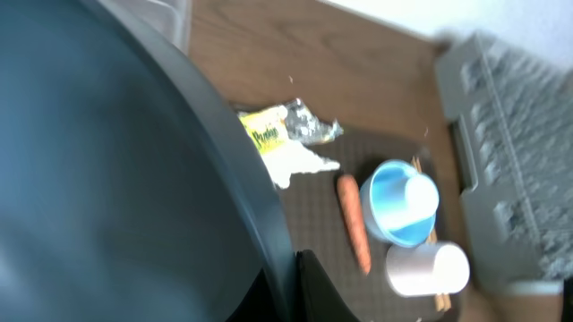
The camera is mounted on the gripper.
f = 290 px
Check which of the spot at (x=111, y=96) and the spot at (x=322, y=51) is farther from the camera.
the spot at (x=322, y=51)
